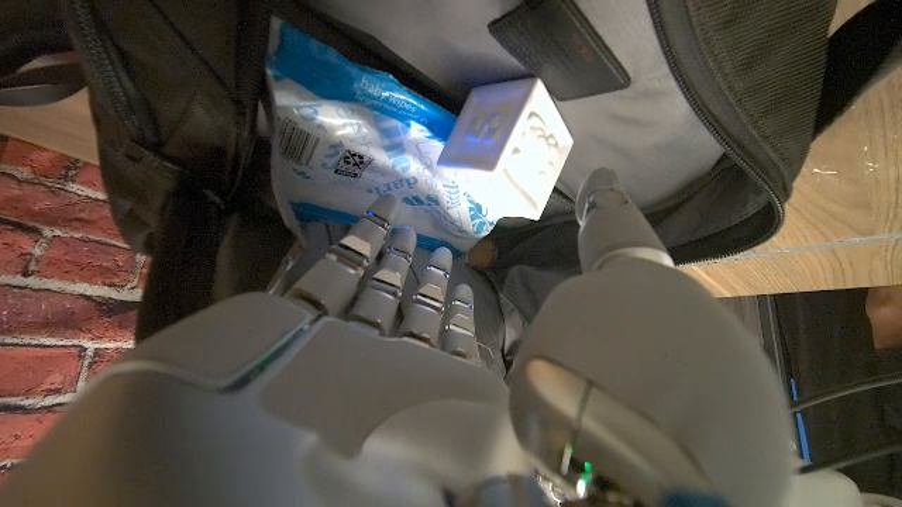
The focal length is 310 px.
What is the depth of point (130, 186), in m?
0.198
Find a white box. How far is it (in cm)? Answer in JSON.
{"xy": [509, 145], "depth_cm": 16.2}
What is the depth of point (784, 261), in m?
0.455
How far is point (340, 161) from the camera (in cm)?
21.5
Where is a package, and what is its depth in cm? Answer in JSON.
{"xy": [361, 133], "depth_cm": 19.6}
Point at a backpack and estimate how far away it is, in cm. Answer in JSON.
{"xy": [699, 86], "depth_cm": 11.6}
